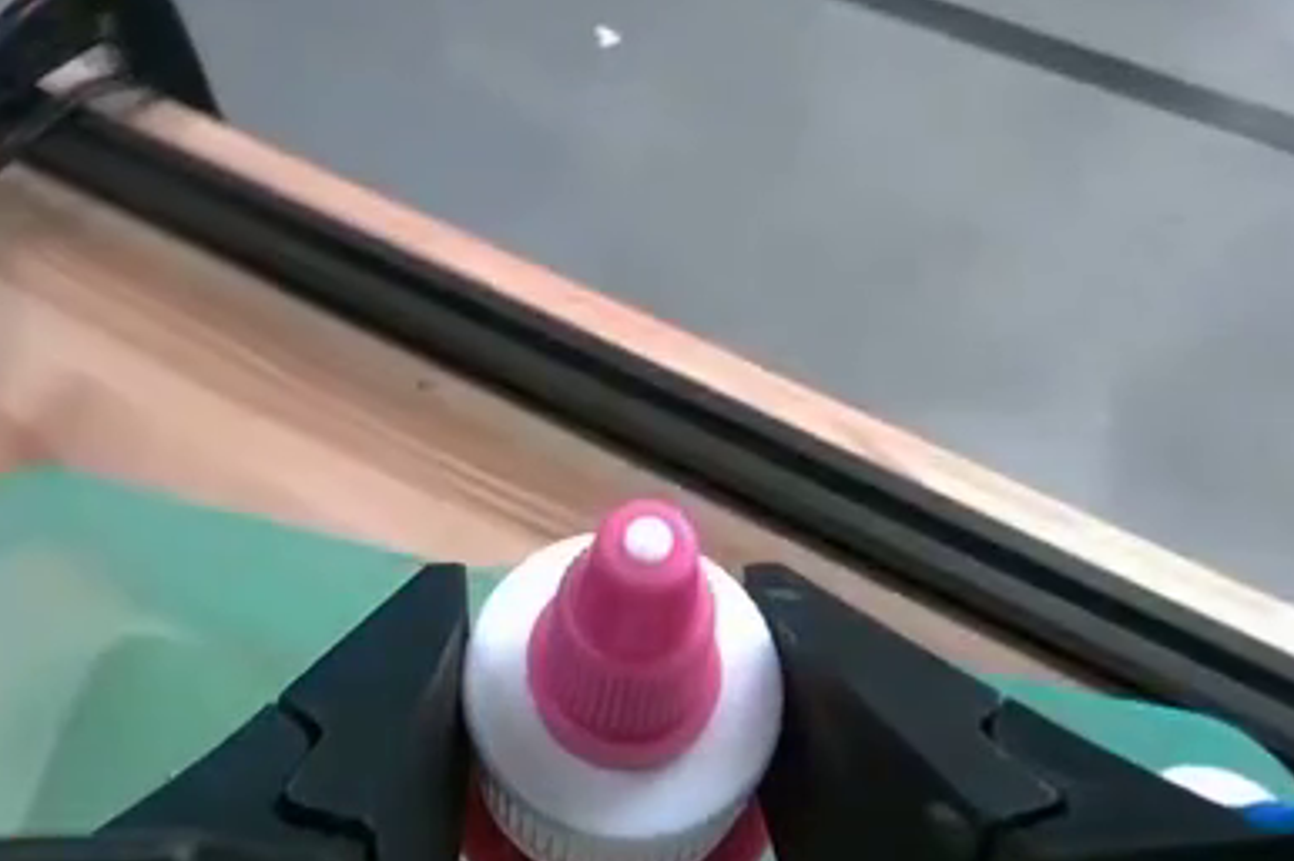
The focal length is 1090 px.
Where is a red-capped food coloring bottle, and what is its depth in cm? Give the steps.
Position in the image: (621, 681)
Edge pixels: (477, 747), (772, 747)
Apparent size = 772 - 477 = 295 px
Actual size ~ 2.4 cm
Depth = focal length * actual size / apparent size = 1090 * 2.4 / 295 = 8.9 cm
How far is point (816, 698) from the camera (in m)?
0.081
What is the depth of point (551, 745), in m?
0.086
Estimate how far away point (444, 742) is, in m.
0.083
